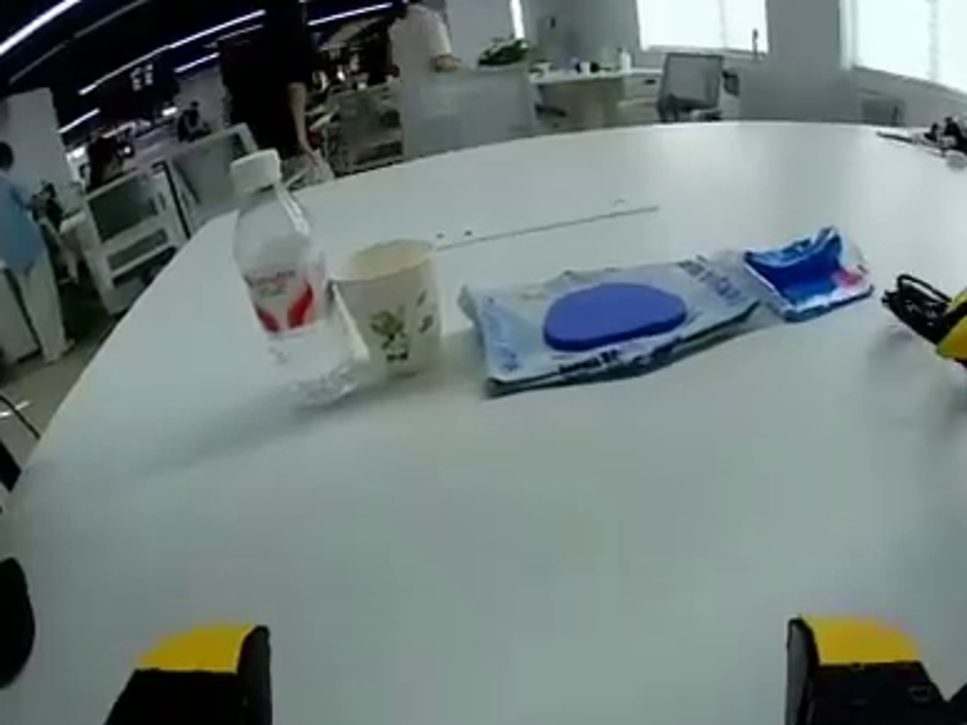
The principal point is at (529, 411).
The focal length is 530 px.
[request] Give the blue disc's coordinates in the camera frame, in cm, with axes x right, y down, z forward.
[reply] (6.4, -6.1, 38.1)
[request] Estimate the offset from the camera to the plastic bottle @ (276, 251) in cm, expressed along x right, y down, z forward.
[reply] (-15.5, -8.9, 28.8)
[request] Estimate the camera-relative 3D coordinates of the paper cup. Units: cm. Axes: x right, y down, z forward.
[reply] (-8.9, -7.5, 32.2)
